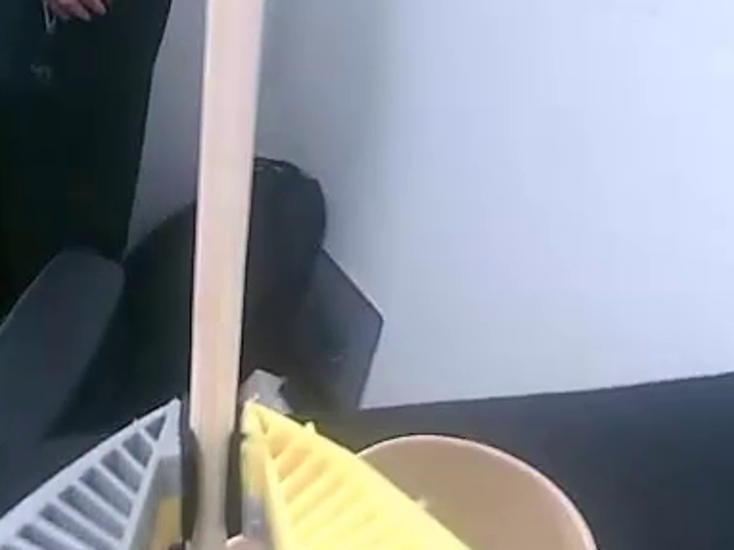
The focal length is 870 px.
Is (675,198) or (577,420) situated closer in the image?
(577,420)

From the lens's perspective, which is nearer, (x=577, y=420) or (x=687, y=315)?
(x=577, y=420)

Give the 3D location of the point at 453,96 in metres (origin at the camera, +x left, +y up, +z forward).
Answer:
(-0.105, 0.219, 1.087)

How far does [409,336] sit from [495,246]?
21.5cm

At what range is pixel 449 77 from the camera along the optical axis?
43.12 inches

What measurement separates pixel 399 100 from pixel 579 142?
352 mm

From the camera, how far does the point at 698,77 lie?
0.783 meters

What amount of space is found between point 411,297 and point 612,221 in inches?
14.35

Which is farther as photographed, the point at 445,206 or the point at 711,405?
the point at 445,206

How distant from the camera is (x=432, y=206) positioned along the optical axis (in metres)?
1.130

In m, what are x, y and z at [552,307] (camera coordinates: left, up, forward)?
(-0.194, -0.034, 0.935)

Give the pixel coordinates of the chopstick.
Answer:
(227, 119)

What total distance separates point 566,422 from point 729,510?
106mm

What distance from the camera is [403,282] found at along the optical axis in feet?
3.894

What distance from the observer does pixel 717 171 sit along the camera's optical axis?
76.4cm

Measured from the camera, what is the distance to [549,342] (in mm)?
941

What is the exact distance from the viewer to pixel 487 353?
103.1 cm

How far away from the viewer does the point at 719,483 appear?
57.0cm
